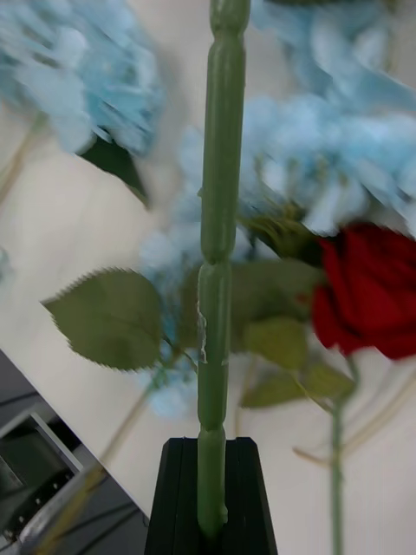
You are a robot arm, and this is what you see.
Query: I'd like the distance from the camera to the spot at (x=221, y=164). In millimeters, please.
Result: The depth is 68 mm.
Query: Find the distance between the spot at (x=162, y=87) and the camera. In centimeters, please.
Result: Estimated at 30.8 cm.
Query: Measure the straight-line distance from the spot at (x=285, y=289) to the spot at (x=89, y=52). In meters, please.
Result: Estimated: 0.218 m.
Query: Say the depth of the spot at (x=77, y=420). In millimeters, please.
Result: Around 413 mm.
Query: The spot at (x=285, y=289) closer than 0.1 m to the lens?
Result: No.
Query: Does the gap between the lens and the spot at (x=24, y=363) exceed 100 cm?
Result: No.
